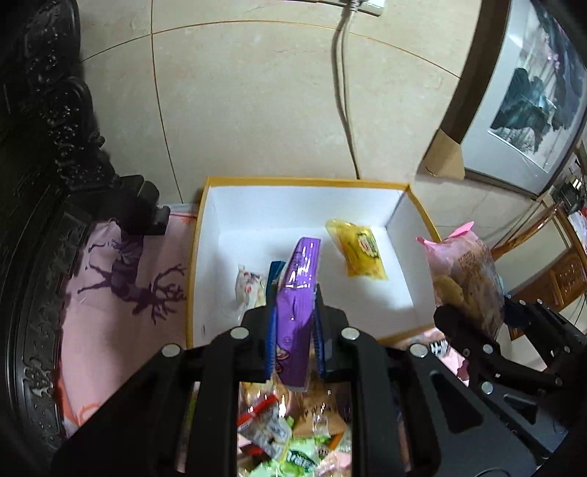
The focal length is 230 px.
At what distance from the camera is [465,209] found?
0.526 m

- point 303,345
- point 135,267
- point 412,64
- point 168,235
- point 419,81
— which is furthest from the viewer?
point 168,235

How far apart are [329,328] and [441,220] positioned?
0.646 meters

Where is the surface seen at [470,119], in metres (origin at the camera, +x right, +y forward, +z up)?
(0.300, 0.254, 0.193)

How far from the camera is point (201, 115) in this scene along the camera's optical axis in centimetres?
28.8

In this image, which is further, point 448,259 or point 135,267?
point 135,267

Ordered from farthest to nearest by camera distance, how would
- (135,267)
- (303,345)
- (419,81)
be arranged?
(135,267)
(419,81)
(303,345)

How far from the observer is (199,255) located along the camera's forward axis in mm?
239

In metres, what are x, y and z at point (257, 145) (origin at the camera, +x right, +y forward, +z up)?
(-0.058, 0.346, 0.144)

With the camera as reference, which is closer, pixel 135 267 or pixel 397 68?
pixel 397 68

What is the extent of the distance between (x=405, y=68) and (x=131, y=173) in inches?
20.04

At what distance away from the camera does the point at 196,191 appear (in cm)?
40.7

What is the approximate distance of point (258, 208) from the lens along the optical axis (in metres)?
0.352

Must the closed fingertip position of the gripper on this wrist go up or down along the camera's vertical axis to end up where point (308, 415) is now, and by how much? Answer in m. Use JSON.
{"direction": "down", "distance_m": 0.179}

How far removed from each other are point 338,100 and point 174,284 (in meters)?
0.379

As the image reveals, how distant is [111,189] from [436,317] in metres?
0.422

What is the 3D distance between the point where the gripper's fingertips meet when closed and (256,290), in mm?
174

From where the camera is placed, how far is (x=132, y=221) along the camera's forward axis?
0.325 meters

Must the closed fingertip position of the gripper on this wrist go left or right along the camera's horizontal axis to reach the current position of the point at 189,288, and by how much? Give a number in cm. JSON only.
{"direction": "left", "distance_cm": 10.1}

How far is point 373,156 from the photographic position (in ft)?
1.246

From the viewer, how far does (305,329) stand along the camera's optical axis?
0.295 feet

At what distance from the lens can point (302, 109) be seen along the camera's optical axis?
11.81 inches

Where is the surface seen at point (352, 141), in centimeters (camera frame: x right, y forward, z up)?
(10.0, 34.9, 15.5)

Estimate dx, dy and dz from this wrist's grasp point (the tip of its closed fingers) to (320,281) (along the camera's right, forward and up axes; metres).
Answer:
(0.044, 0.221, -0.040)

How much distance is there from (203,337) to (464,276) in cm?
23.7

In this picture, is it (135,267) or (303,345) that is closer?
(303,345)

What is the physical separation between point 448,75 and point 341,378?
1.416 ft
